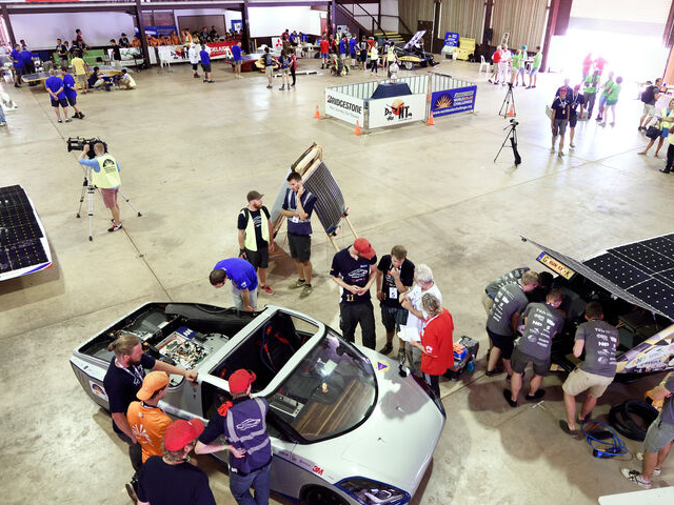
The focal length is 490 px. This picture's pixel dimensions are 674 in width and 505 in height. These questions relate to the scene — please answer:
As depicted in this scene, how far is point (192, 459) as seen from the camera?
5.01 meters

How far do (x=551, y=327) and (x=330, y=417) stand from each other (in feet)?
8.02

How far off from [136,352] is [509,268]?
19.8ft

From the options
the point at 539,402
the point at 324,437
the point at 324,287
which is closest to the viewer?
the point at 324,437

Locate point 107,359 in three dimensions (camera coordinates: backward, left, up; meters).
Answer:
(-5.31, 2.39, -1.12)

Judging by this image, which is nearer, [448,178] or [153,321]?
[153,321]

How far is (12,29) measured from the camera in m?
24.6

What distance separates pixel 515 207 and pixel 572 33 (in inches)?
806

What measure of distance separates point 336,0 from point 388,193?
26.1m

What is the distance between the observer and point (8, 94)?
2236 cm

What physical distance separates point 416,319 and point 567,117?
10.5 m

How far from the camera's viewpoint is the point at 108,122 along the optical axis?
17.6 m

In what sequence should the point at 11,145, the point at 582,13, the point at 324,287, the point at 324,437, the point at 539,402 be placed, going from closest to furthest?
the point at 324,437
the point at 539,402
the point at 324,287
the point at 11,145
the point at 582,13

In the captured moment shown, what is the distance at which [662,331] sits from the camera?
16.5 ft

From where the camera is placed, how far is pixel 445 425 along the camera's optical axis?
5395mm

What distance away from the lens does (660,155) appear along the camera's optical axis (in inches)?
549

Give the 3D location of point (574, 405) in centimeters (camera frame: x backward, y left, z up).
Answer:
(-522, -256, -165)

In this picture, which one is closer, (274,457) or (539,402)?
(274,457)

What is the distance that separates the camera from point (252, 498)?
424 cm

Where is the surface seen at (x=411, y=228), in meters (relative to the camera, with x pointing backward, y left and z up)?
(-9.68, -1.47, 0.46)

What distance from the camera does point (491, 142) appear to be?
49.3 feet

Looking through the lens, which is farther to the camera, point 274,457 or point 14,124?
point 14,124

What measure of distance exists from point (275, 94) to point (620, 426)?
19.4 meters
